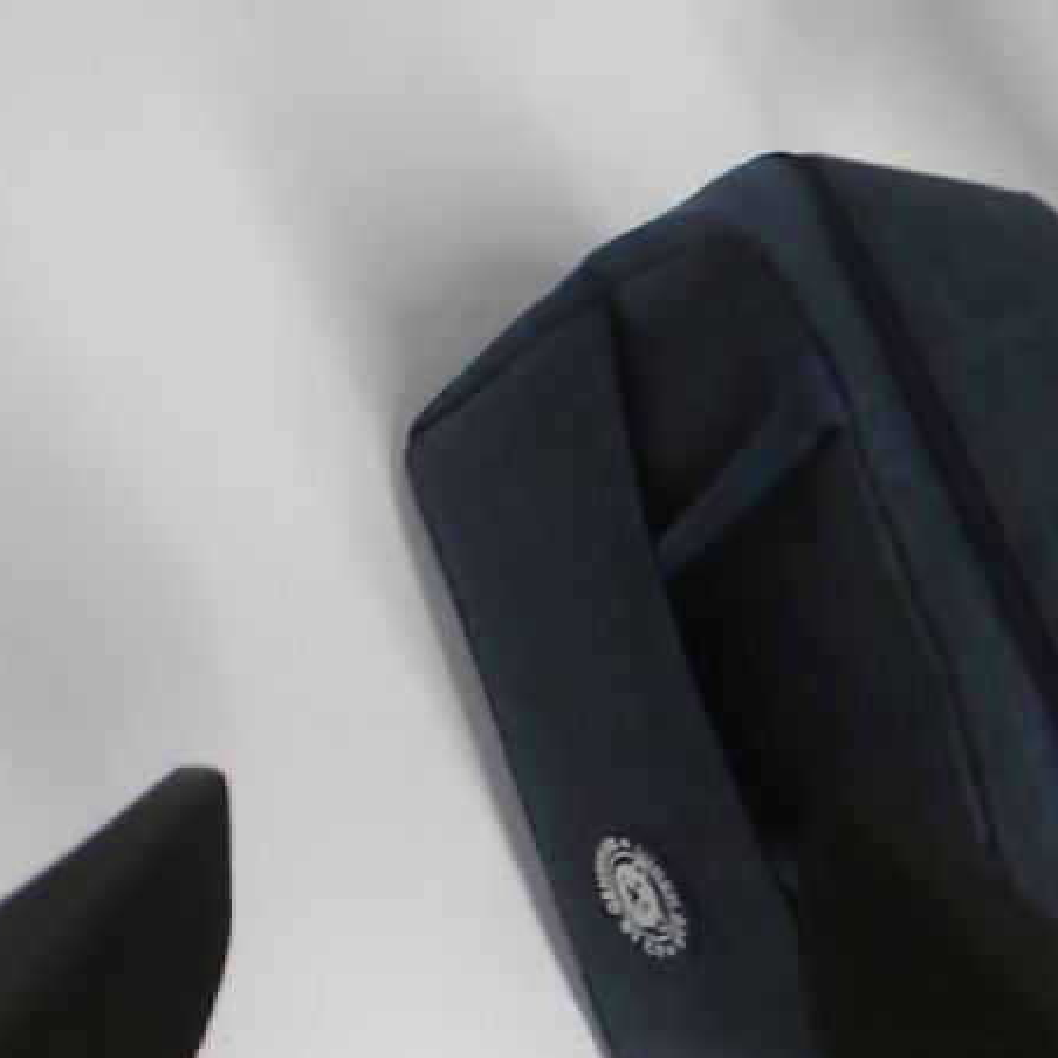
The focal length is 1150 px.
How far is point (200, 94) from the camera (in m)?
0.430
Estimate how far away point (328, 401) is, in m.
0.413
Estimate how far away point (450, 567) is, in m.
0.389
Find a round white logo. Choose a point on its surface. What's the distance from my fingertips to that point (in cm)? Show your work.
Where the fingertips would meet: pixel (520, 826), depth ~ 12.0 cm
Round white logo: pixel (640, 895), depth ~ 32.4 cm
Ahead = object depth - fingertip depth = 32.4 - 12.0 = 20.4 cm
Right of the fingertips ~ 3.7 cm
Down from the fingertips ~ 7.3 cm
Straight-line distance = sqrt(ahead**2 + right**2 + down**2) = sqrt(20.4**2 + 3.7**2 + 7.3**2) = 22.0 cm
